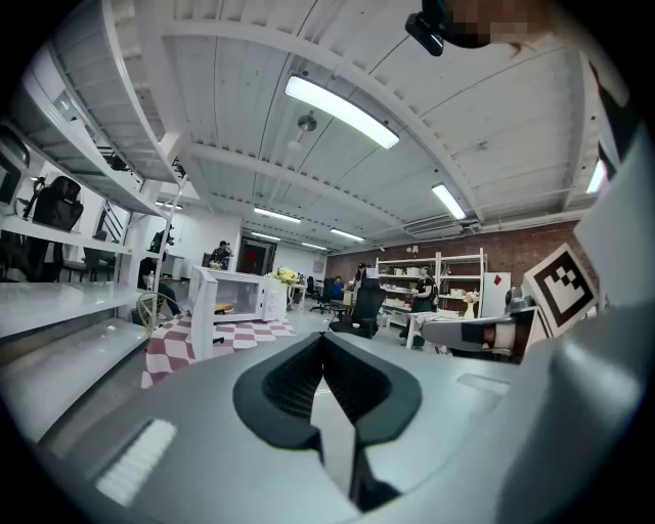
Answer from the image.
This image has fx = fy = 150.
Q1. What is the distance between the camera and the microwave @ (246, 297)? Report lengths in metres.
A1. 0.858

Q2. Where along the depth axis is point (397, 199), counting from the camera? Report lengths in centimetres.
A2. 296.9

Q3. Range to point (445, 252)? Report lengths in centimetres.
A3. 338.1

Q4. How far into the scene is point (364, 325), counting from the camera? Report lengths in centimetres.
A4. 194.9

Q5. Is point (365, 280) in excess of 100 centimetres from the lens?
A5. yes

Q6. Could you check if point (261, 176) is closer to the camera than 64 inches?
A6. no

